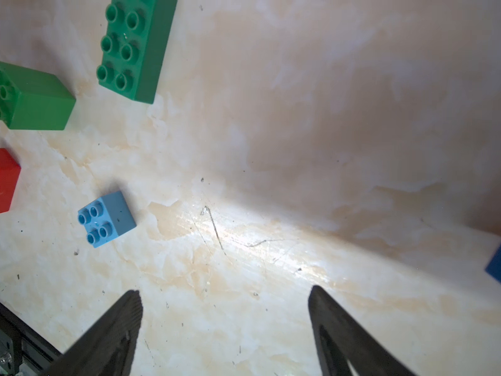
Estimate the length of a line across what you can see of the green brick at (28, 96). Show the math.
Real span ~ 4.4 cm
Edges: (20, 129), (35, 70)
Span in pixels = sqrt((35 - 20)**2 + (129 - 70)**2) = 61 px
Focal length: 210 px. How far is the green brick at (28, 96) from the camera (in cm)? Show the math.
Distance = focal length * real span / span in pixels = 210 * 4.4 / 61 = 15.1 cm
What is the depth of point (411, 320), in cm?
11.8
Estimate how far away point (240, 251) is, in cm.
14.7
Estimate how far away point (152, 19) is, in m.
0.12
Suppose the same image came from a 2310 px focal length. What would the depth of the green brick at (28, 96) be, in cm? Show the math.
Distance = focal length * real span / span in pixels = 2310 * 4.4 / 61 = 166.6 cm
